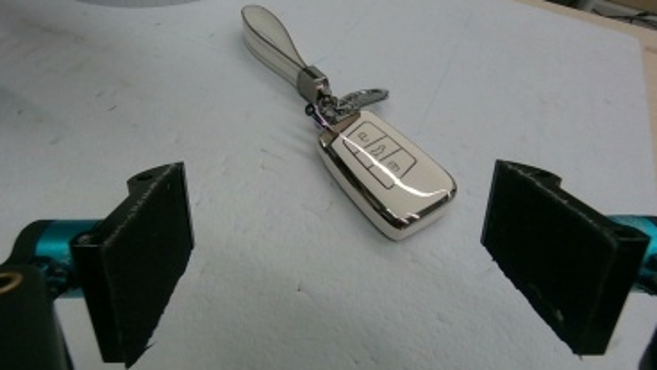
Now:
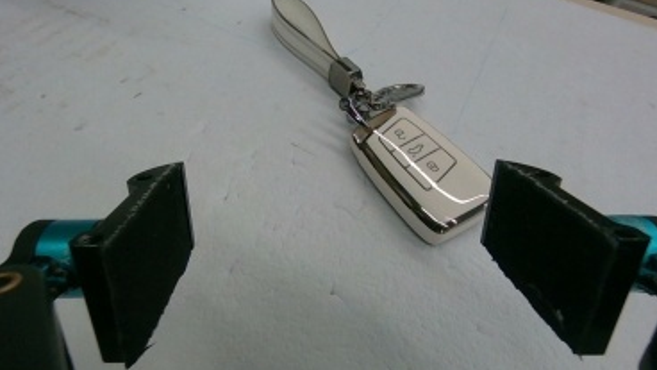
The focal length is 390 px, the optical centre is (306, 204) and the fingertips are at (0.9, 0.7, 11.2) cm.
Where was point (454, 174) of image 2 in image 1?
[414, 172]
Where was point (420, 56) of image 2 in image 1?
[385, 62]
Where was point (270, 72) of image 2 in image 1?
[241, 82]
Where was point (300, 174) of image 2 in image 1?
[269, 178]
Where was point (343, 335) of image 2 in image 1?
[309, 328]
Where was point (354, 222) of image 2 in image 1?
[321, 222]
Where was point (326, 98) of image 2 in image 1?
[295, 105]
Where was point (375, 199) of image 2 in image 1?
[341, 199]
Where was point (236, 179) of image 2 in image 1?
[208, 185]
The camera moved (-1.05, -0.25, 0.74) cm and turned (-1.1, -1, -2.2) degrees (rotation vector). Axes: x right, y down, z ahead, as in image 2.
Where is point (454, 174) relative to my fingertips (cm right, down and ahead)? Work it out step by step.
Match in image 1: (414, 172)
Lens distortion: small
With the camera's turn undone = (414, 172) rotated by (1.1, 1, 2.2) degrees = (423, 169)
Parallax in x = 423 - 454 = -31 px
Pixels from centre = 423 - 306 = 117 px
Depth = (focal length · move right - pixels from centre · move ahead) / parallax = (390 · (-1.05) - 117 · 0.74) / (-31) = (-409.5 - 86.58) / (-31) = -496.08 / (-31) = 16.0 cm
Right of the camera = (x - centre x) · depth / focal length = (454 - 306) · 16.0 / 390 = 6.1 cm
Down from the camera = (y - centre y) · depth / focal length = (174 - 204) · 16.0 / 390 = -1.2 cm
Offset = (right, down, depth) - fingertips = (6.1, -1.2, 16.0) - (0.9, 0.7, 11.2) = (5.2, -1.9, 4.8) cm
Between the fingers? no
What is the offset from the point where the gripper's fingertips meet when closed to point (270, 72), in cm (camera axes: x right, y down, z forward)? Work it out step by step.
Match in image 1: (241, 82)
Lens distortion: small
With the camera's turn undone = (241, 82) rotated by (1.1, 1, 2.2) degrees = (252, 72)
Parallax in x = 252 - 270 = -18 px
Pixels from centre = 252 - 306 = -54 px
Depth = (focal length · move right - pixels from centre · move ahead) / parallax = (390 · (-1.05) - (-54) · 0.74) / (-18) = (-409.5 - (-39.96)) / (-18) = -369.54 / (-18) = 20.5 cm
Right of the camera = (x - centre x) · depth / focal length = (270 - 306) · 20.5 / 390 = -1.9 cm
Down from the camera = (y - centre y) · depth / focal length = (72 - 204) · 20.5 / 390 = -6.9 cm
Offset = (right, down, depth) - fingertips = (-1.9, -6.9, 20.5) - (0.9, 0.7, 11.2) = (-2.8, -7.6, 9.3) cm
Between the fingers? no
